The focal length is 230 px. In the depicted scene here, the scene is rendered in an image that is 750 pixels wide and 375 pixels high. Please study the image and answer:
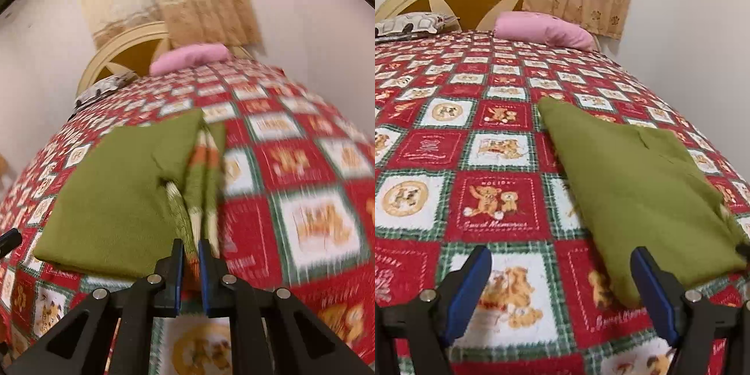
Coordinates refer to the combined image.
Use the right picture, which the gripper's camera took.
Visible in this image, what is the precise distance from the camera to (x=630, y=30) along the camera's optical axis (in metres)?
1.526

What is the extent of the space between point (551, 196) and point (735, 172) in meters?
0.501

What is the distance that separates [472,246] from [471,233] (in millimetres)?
13

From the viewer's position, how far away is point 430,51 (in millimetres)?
679

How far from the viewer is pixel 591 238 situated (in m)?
0.208

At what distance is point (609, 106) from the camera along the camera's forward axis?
18.88 inches

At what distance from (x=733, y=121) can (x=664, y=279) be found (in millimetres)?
1615

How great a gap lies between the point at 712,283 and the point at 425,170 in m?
0.331

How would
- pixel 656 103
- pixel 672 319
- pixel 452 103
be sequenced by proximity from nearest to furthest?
pixel 672 319 < pixel 452 103 < pixel 656 103

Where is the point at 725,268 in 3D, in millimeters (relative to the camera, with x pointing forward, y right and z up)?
(185, 168, -82)

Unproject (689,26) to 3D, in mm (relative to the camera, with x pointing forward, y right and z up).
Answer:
(1335, 1049, 1316)

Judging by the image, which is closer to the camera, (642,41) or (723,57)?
(723,57)

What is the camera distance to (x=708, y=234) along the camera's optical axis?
20.4 centimetres

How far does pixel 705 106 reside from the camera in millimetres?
1388

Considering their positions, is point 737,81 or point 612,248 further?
point 737,81

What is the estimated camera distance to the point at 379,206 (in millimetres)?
175

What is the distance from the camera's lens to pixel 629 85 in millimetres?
704
